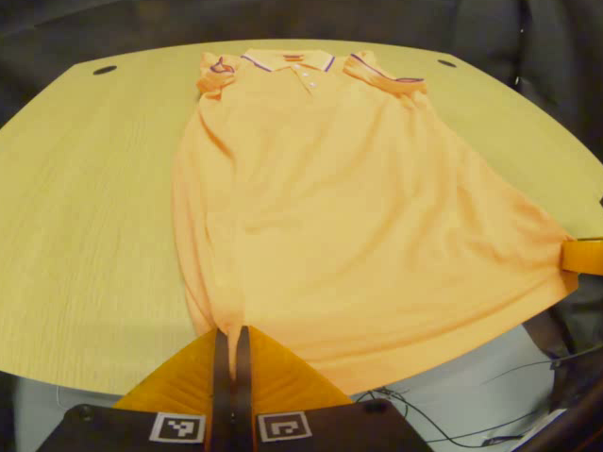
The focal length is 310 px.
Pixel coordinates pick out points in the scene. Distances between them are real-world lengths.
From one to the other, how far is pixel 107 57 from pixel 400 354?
979 millimetres

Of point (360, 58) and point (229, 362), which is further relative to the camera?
point (360, 58)

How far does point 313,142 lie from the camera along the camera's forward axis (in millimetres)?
317

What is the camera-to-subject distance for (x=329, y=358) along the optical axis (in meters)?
0.167

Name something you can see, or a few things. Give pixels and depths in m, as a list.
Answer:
- orange polo shirt (343, 209): 0.254 m
- wooden table (51, 227): 0.209 m

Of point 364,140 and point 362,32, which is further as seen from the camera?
point 362,32

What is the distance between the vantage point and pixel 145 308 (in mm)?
178

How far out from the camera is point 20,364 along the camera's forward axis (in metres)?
0.121

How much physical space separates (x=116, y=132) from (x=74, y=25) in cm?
64.0

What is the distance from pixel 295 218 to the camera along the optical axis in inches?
9.53

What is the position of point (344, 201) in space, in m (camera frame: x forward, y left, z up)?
(0.260, -0.038, 0.023)

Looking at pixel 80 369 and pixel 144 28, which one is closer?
pixel 80 369

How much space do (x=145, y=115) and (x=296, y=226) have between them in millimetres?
295

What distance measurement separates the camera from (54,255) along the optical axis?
0.191 m

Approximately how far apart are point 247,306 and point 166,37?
84.4cm

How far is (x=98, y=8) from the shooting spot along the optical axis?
467 millimetres

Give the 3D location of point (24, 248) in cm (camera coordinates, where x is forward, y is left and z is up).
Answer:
(18.7, 24.6, -3.3)

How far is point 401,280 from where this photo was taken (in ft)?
0.688
